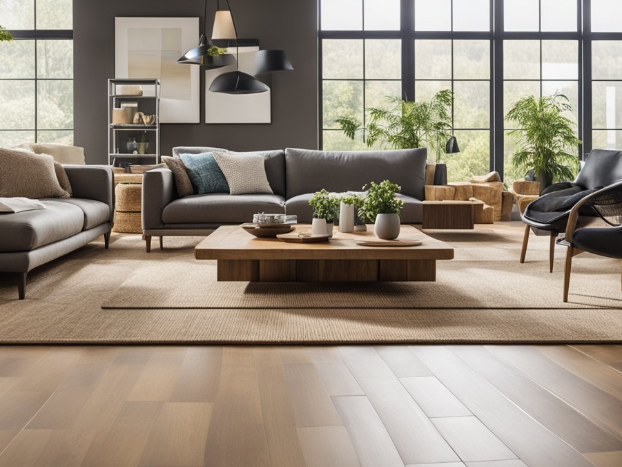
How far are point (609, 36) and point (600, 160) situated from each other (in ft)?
15.9

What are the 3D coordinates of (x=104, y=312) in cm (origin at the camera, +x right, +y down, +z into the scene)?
(-95, 36, 295)

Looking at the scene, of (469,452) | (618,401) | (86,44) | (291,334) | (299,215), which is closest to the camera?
(469,452)

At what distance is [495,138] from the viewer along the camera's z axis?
8.55m

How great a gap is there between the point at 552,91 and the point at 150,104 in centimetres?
518

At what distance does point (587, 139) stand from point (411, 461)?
8.11 m

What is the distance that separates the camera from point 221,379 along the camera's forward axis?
6.66 ft

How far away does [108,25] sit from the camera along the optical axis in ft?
25.6

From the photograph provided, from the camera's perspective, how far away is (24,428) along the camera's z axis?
1.61 metres

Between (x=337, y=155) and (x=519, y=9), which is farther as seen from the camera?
(x=519, y=9)

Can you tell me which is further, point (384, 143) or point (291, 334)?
point (384, 143)

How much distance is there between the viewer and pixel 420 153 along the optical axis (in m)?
6.19

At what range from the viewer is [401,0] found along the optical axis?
8339 mm

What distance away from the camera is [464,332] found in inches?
104

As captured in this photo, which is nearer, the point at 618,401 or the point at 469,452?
the point at 469,452

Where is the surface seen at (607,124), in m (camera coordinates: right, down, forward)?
(3.85, -1.43, 8.62)

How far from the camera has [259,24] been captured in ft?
25.8

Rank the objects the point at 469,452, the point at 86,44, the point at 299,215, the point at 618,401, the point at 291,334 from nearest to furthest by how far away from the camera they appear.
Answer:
1. the point at 469,452
2. the point at 618,401
3. the point at 291,334
4. the point at 299,215
5. the point at 86,44

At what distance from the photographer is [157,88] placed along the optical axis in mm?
7625

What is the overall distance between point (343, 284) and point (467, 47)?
5735 millimetres

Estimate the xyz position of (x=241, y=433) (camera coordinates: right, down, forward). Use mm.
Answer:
(-172, 492, 1597)

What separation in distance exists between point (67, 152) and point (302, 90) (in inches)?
118

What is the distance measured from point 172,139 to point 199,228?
3.24m
